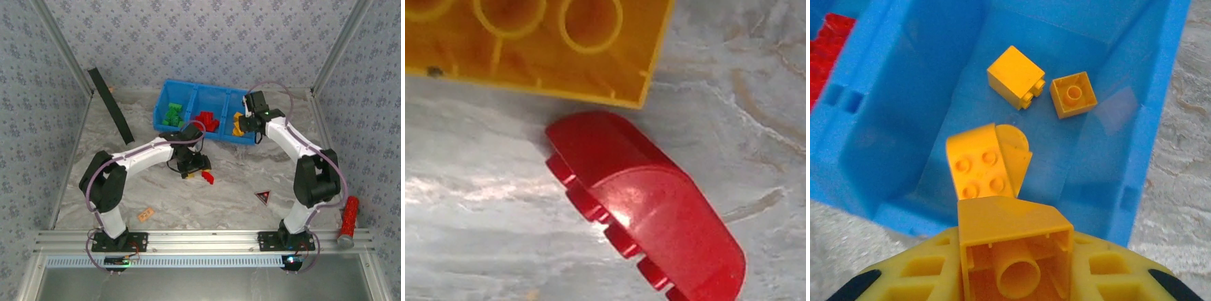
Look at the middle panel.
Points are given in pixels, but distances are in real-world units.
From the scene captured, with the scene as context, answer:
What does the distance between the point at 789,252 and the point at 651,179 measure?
0.100m

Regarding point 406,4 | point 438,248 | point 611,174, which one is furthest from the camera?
point 438,248

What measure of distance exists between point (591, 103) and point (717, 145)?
44mm

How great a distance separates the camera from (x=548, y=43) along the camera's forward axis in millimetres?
108

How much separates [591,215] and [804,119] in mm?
84

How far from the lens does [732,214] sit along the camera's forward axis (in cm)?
17.4

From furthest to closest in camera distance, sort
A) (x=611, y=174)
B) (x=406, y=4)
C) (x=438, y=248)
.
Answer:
(x=438, y=248) > (x=611, y=174) > (x=406, y=4)

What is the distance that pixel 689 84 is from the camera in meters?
0.147

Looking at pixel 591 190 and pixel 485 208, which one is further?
pixel 485 208

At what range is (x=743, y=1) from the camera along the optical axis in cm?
14.3

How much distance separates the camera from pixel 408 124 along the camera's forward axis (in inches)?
4.84

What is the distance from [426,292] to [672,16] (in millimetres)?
97

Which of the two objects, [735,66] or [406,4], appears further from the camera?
[735,66]

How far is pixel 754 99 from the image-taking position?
15.8 cm

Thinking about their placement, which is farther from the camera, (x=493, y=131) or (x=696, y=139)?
(x=696, y=139)

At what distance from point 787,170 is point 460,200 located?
0.343 ft

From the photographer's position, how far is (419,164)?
0.128 m

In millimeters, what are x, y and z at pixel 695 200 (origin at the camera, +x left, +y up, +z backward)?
(-21, -12, -125)

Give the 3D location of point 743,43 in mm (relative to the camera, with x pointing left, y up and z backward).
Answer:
(-38, 29, -149)

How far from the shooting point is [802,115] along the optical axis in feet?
0.550

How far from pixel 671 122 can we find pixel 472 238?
0.062 meters

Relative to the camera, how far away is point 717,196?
16.9cm

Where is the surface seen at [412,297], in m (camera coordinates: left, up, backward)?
(0.052, -0.040, -0.142)
